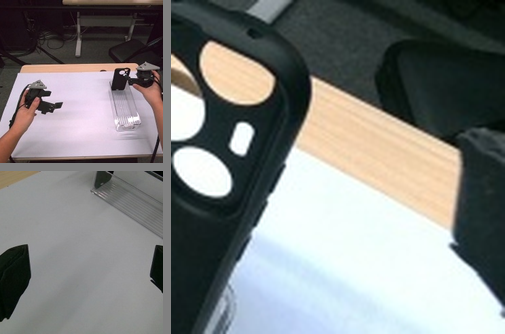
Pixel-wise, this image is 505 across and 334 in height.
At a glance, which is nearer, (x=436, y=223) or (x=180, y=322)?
(x=180, y=322)

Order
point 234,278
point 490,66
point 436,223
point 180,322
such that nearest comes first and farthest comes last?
point 180,322, point 234,278, point 436,223, point 490,66

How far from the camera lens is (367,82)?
1488mm

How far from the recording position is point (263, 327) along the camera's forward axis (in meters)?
0.256

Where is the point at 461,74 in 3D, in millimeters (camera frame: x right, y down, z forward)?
(174, -136, 864)

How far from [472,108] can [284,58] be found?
29.02 inches

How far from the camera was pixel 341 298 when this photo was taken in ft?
0.924

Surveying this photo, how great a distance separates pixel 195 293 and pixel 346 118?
0.245m

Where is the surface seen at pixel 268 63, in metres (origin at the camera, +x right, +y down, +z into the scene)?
(-0.014, -0.020, 0.108)

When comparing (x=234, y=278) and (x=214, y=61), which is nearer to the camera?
(x=234, y=278)

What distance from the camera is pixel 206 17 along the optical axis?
0.107m

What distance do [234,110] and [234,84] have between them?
26.1cm

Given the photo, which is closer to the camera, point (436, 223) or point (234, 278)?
point (234, 278)

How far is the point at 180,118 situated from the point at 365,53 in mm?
1296

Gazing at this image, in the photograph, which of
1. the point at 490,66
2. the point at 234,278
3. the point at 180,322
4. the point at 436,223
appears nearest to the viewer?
the point at 180,322

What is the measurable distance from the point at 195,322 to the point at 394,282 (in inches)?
5.52

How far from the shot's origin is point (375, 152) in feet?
1.269

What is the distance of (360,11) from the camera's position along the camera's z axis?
1689 millimetres

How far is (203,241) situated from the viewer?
0.153 metres

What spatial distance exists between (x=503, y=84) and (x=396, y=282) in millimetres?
645

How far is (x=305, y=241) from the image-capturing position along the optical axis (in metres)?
0.293

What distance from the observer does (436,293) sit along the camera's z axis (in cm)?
30.6

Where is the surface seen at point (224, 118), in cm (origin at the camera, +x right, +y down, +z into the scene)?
(-2.6, -1.1, 12.9)
